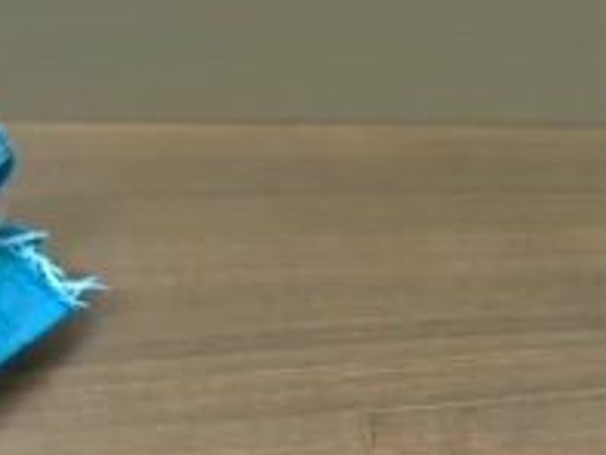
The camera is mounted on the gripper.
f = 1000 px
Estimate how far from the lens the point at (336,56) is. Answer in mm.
roughly 608mm
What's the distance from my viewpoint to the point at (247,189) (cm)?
roughly 55.0cm
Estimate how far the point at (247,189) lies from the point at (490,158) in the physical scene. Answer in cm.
roughly 14.8cm
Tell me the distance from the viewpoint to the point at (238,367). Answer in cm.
roughly 41.2cm
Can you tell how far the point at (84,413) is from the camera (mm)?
roughly 387mm
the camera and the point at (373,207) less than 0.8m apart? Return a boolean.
true
